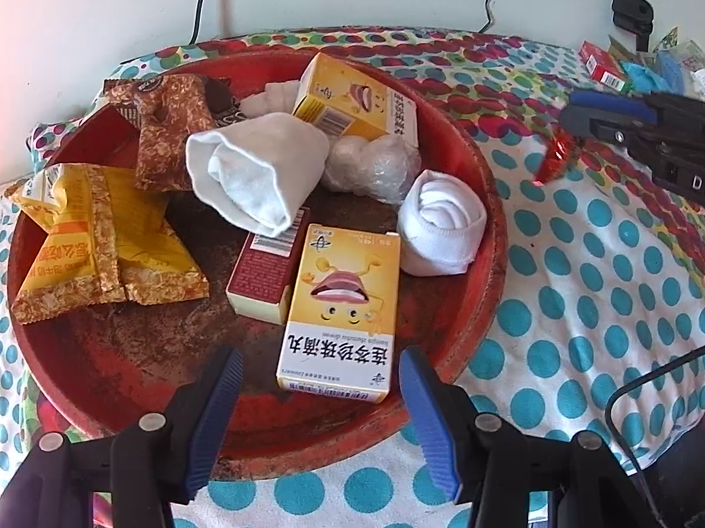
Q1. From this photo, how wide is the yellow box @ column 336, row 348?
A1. approx. 0.050 metres

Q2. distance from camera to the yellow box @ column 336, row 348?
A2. approx. 0.159 metres

